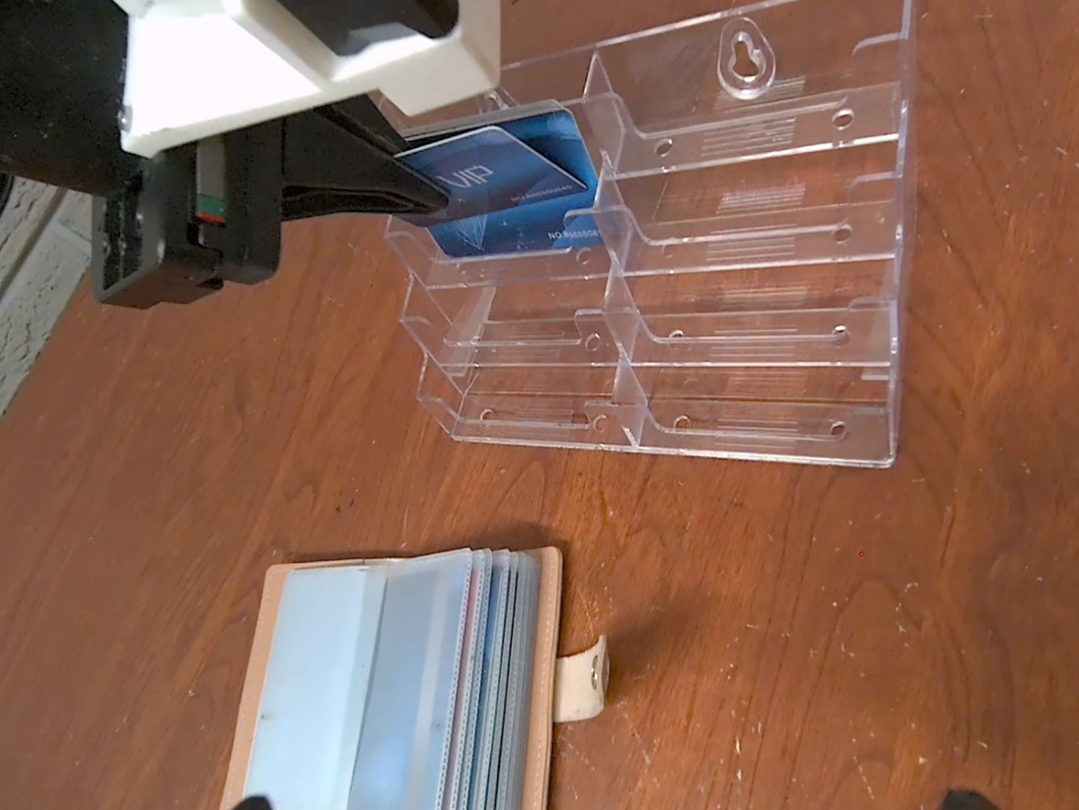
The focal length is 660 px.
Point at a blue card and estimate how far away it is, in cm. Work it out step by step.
Position in the image: (491, 172)
Edges: (478, 129), (497, 211)
Span in pixels = sqrt((497 - 478)^2 + (211 - 129)^2) = 84 px
Physical span: about 3.1 cm
Depth = focal length * physical span / span in pixels = 660 * 3.1 / 84 = 24.4 cm
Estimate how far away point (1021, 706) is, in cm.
19.3
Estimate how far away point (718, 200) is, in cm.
30.2
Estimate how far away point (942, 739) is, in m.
0.20
